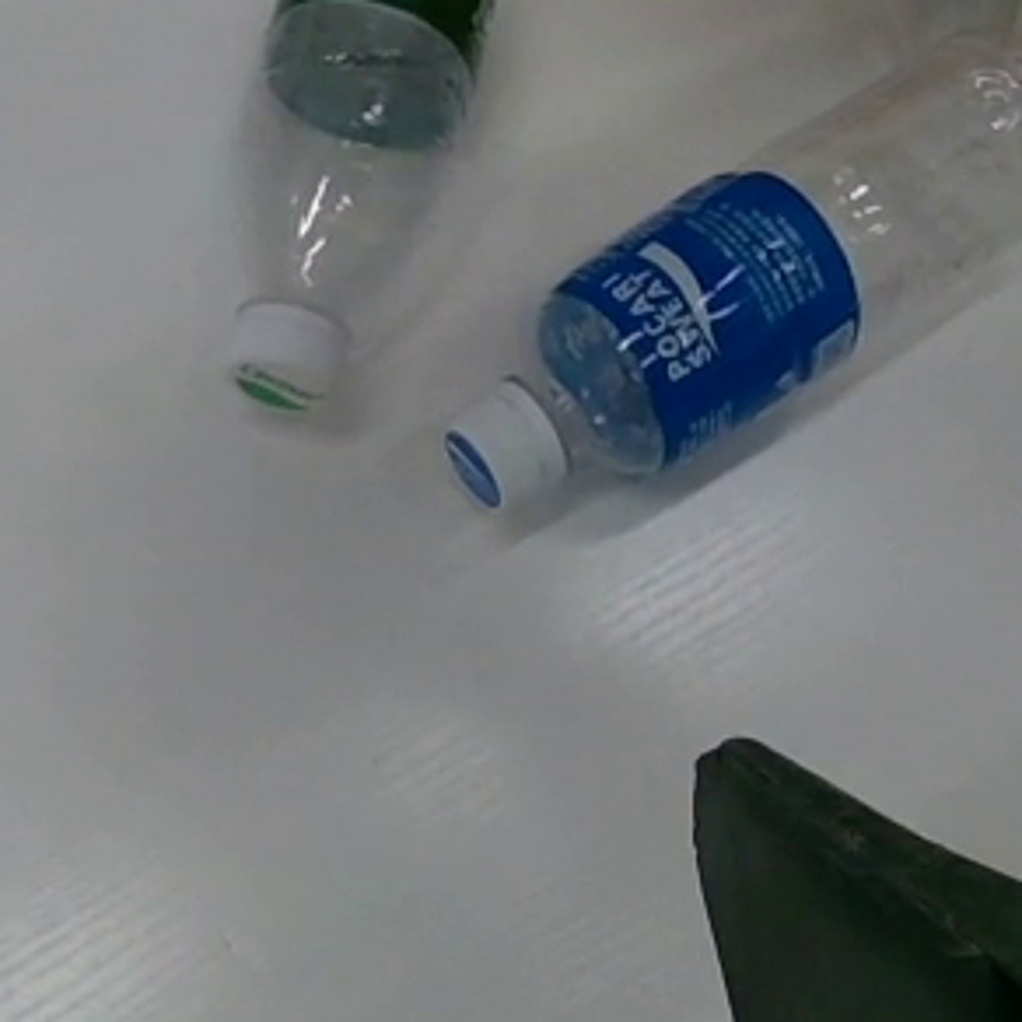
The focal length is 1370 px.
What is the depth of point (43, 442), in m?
0.394
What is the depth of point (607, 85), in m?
0.449
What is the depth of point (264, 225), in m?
0.415
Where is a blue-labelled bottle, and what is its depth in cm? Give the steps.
Location: (862, 222)
Edges: (705, 182), (822, 377)
Apparent span = √((822 - 705)² + (377 - 182)²) = 227 px
Actual span ≈ 6.2 cm
Distance from the camera = focal length · actual span / apparent span = 1370 · 6.2 / 227 = 37.4 cm
